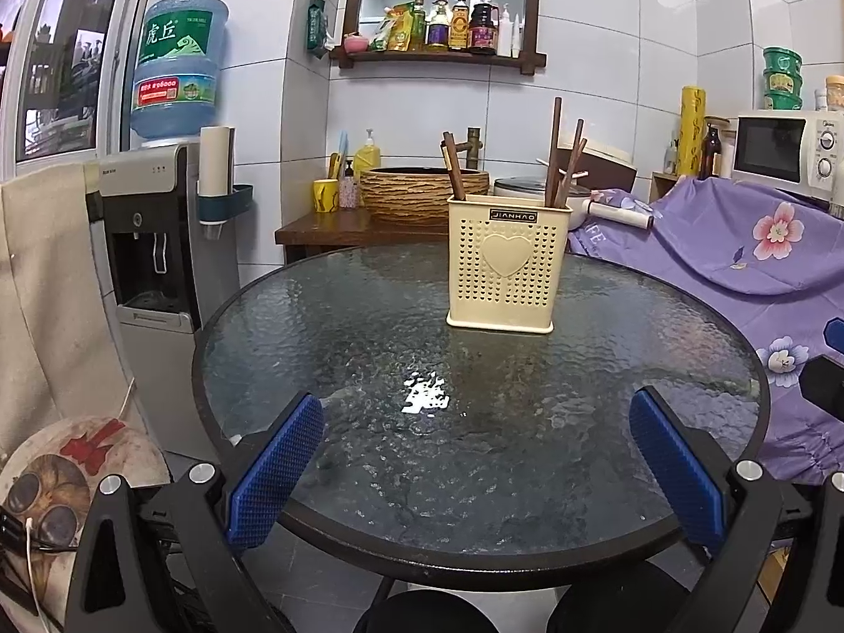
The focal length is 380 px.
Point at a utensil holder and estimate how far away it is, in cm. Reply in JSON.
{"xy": [507, 243], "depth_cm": 43.1}
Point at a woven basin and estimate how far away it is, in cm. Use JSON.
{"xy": [407, 195], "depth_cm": 95.8}
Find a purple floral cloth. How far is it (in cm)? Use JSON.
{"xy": [781, 269], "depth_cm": 68.2}
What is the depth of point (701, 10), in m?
1.123
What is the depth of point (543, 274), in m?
0.443
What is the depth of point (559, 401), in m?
0.338
